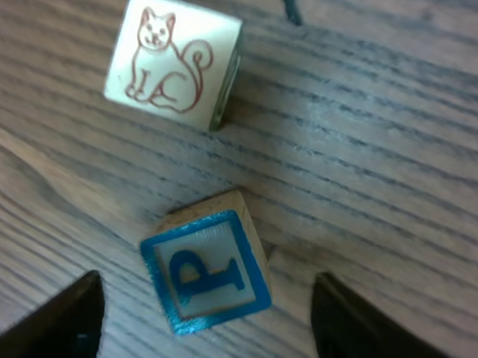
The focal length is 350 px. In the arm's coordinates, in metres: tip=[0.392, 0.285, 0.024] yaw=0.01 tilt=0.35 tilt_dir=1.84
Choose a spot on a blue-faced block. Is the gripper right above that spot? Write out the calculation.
Blue-faced block: pixel (203, 254)
Going straight down, the gripper lands at: (205, 291)
Error right in the picture ~ -0.001 m
Error up in the picture ~ 0.011 m
Picture right, in the arm's axes = (cos(yaw), sin(yaw)) = (cos(0.01), sin(0.01)) = (1.000, 0.010)
Picture up, in the arm's axes = (-sin(yaw), cos(yaw)) = (-0.010, 1.000)
Move = error right * picture right + error up * picture up = -0.001 * (1.000, 0.010) + 0.011 * (-0.010, 1.000) = (-0.001, 0.011) m
Target = tip + move = (0.392, 0.285) + (-0.001, 0.011) = (0.391, 0.296) m
Distance to move = sqrt((-0.001)**2 + 0.011**2) = 0.011 m
Lined up (within 0.02 m)? 0.011 < 0.02, so yes
